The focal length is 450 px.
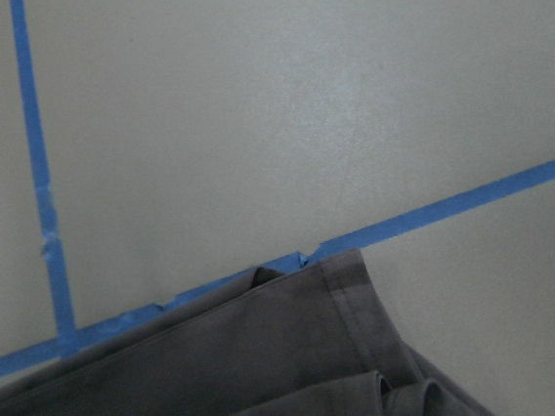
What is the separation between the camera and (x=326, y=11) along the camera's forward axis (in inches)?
12.06

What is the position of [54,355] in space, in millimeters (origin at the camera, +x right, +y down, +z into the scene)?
(-112, 74, 225)

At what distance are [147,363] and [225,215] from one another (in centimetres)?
8.5

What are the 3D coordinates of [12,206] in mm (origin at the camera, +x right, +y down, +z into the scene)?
(-155, -1, 263)

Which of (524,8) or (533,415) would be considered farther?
(524,8)

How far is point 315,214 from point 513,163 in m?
0.113

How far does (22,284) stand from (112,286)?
5.0 centimetres

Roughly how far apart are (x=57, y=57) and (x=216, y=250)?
188 mm

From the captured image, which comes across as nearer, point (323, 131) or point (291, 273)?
point (291, 273)

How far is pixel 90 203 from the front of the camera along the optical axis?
260 millimetres

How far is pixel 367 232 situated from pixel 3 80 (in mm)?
263

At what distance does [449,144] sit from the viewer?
0.257m

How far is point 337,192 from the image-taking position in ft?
0.816

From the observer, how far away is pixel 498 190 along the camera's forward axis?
0.242m

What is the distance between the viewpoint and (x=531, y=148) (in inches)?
9.88

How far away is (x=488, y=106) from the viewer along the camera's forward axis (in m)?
0.265

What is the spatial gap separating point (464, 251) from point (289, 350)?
3.97 inches

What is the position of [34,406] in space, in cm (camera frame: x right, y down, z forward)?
(-11.5, 9.5, 21.4)

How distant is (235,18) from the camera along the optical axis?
1.020ft

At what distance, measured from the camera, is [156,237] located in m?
0.247

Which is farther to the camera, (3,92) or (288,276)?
(3,92)

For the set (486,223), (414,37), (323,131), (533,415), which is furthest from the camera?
(414,37)

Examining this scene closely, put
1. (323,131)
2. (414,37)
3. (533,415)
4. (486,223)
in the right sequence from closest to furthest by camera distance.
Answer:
(533,415), (486,223), (323,131), (414,37)
